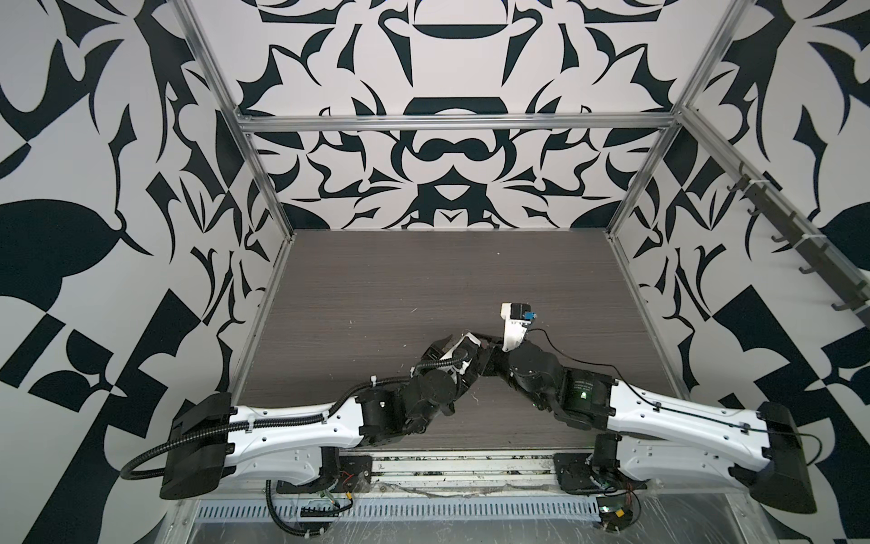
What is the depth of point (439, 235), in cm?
123.9
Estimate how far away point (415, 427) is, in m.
0.570
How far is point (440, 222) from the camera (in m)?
1.249
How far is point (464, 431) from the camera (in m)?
0.813
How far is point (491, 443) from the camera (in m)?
0.797
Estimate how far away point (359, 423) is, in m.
0.513
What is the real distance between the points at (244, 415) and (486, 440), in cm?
55.3
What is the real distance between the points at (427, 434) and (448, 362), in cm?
43.9
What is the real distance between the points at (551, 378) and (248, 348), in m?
0.866
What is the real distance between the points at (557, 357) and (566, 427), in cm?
41.0
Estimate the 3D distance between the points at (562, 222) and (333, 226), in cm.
84.8
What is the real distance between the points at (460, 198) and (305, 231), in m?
0.577
